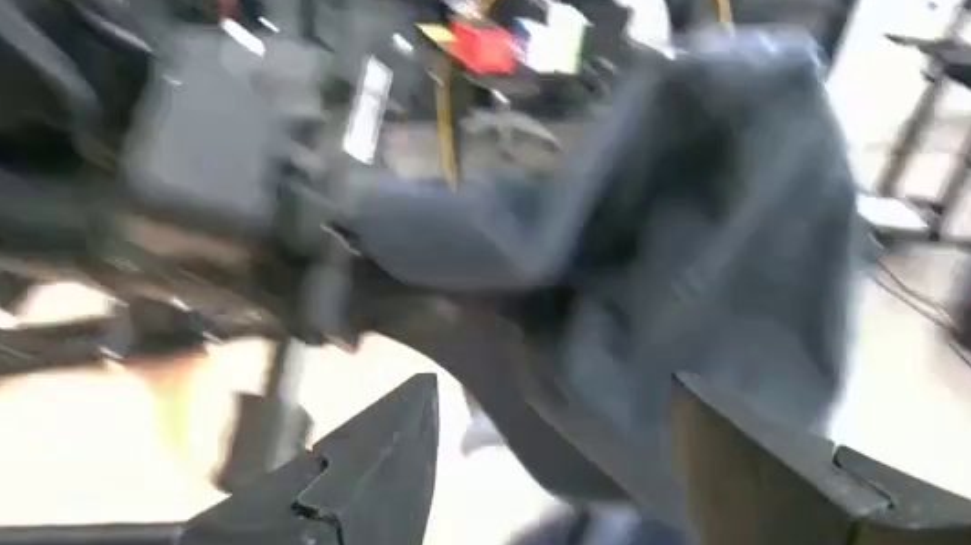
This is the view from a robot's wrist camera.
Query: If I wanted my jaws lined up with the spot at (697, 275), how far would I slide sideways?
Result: 2.1 inches to the right
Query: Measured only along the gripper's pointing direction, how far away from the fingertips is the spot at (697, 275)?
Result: ~3.6 inches
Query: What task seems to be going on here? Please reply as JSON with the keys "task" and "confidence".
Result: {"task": "unclear; the gripper is open near a draped grey-blue cloth", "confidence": "low"}
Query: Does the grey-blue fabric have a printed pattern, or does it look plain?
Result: It looks plain, with soft folds and shadows but no clear print visible through the blur.
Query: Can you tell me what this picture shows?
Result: It is a blurry view past two dark gripper jaws of a grey-blue cloth draped over something, with dark equipment on the left and a cluttered, brightly lit room behind.
